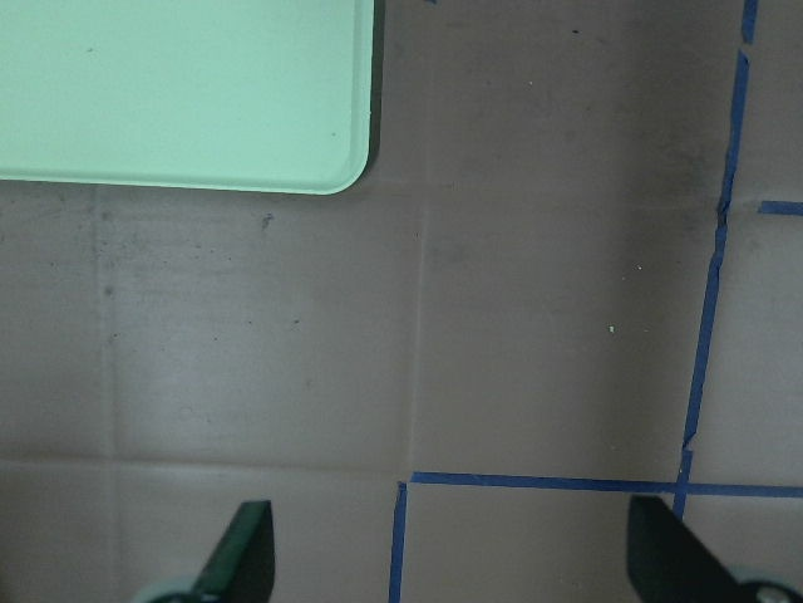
[request] I need to point straight at the mint-green tray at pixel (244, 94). How much left/right, how much up/down? Use a full sentence.
[reply] To face the mint-green tray head-on, the hand should translate 0.133 metres to the left and 0.183 metres up.
[request] What's the distance from my viewpoint to the mint-green tray? Use a full sentence.
[reply] Judging by eye, the mint-green tray is 0.430 metres from the camera.
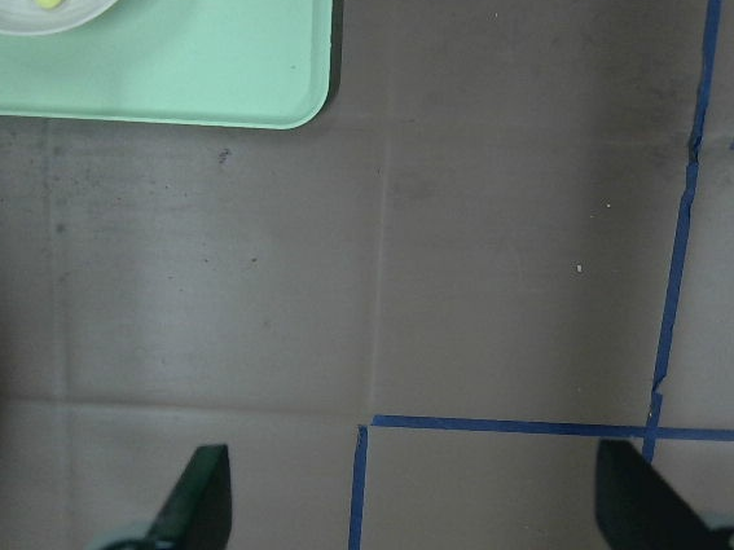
[request] I need to point straight at the mint-green tray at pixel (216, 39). How much left/right, how much up/down? Use a full sentence.
[reply] To face the mint-green tray head-on, the hand should translate 0.121 metres to the left and 0.174 metres up.
[request] What's the distance from my viewpoint to the mint-green tray? Use a full sentence.
[reply] Judging by eye, the mint-green tray is 0.432 metres from the camera.
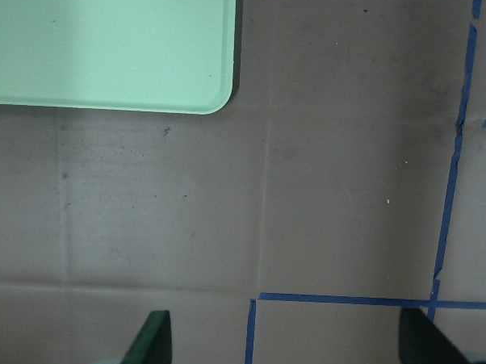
[request] I need to point straight at the mint-green tray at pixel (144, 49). How much left/right, how much up/down? Use a full sentence.
[reply] To face the mint-green tray head-on, the hand should translate 0.141 metres to the left and 0.183 metres up.
[request] What's the distance from my viewpoint to the mint-green tray? Use a full sentence.
[reply] Judging by eye, the mint-green tray is 0.430 metres from the camera.
